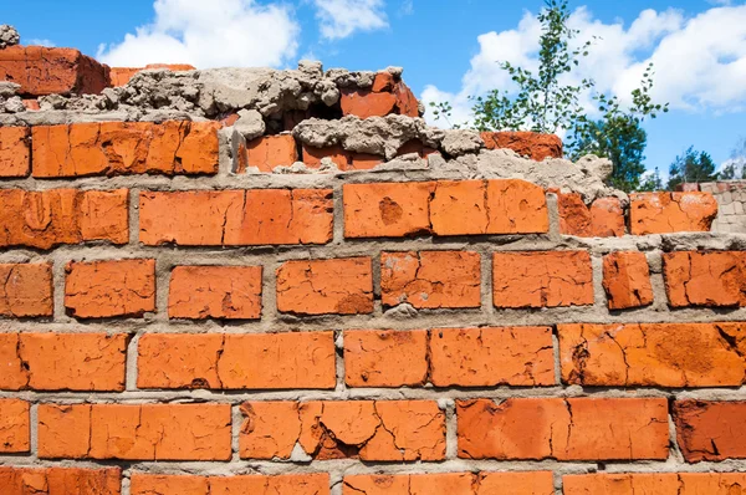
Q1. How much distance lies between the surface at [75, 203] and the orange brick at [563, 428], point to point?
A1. 650mm.

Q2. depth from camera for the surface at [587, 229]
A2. 1062mm.

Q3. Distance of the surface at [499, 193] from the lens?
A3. 1005mm.

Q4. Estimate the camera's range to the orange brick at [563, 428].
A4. 978mm.

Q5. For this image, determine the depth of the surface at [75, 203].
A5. 1010mm.

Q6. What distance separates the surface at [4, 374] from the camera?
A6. 1003mm.

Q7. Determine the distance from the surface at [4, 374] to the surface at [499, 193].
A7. 642mm.

